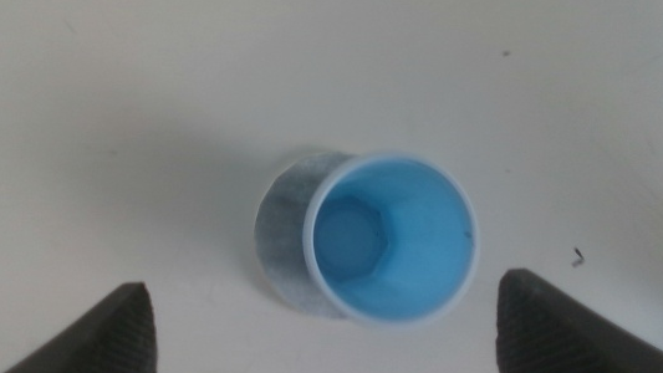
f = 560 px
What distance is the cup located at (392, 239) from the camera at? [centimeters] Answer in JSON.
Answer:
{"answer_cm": 28.5}
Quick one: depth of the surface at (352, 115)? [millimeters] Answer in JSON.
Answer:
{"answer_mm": 308}
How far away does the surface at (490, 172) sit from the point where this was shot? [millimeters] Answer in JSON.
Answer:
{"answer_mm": 321}
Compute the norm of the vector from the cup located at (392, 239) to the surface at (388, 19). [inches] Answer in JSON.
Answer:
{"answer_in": 5.0}
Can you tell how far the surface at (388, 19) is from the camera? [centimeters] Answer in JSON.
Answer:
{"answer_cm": 32.2}
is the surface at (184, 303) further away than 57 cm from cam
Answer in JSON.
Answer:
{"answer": false}
